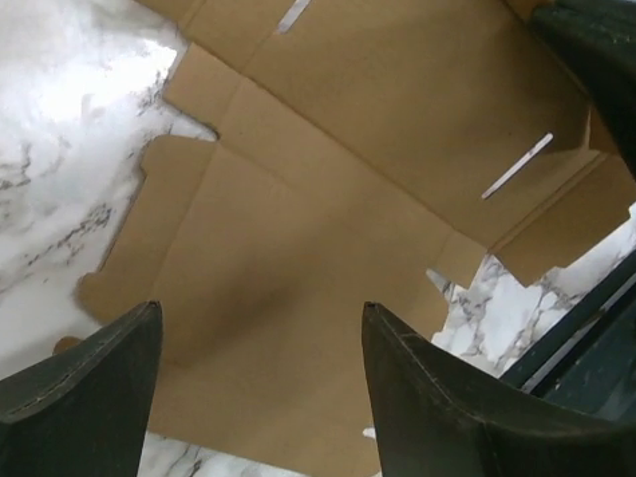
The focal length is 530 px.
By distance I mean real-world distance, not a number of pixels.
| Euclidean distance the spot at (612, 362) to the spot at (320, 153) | 28 centimeters |
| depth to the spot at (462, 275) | 27 centimeters |
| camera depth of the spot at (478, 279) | 29 centimeters |
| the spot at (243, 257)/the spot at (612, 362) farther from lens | the spot at (612, 362) |
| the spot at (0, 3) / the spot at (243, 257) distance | 11 centimeters |
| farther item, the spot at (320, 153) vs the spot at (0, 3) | the spot at (320, 153) |
